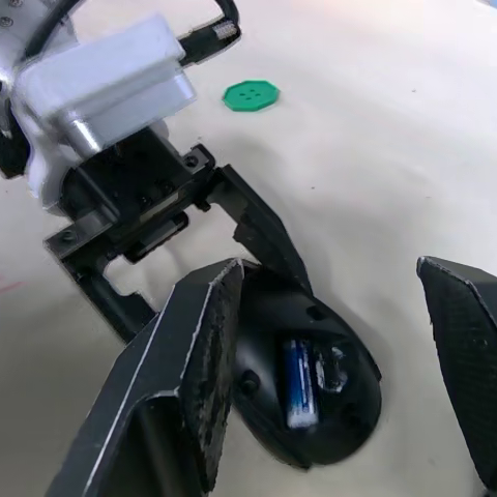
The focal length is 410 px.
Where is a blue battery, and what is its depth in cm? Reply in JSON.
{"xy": [301, 401], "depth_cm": 15.7}
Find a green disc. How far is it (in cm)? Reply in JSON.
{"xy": [247, 95], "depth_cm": 35.0}
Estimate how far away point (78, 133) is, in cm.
11.1
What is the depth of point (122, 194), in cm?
15.8
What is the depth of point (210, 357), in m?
0.07
